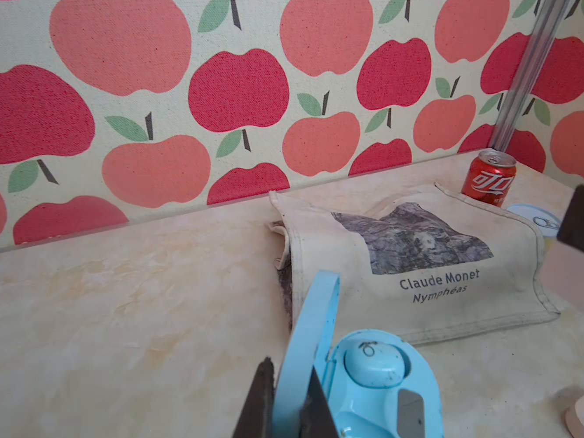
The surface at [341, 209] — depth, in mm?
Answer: 579 mm
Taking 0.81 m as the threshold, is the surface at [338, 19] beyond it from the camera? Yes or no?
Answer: No
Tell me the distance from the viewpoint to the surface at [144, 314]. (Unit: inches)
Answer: 15.5 in
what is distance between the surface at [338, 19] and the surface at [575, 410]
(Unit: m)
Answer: 0.596 m
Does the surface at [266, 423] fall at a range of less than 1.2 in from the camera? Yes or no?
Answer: No
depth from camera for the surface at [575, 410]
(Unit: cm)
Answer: 29.7 cm
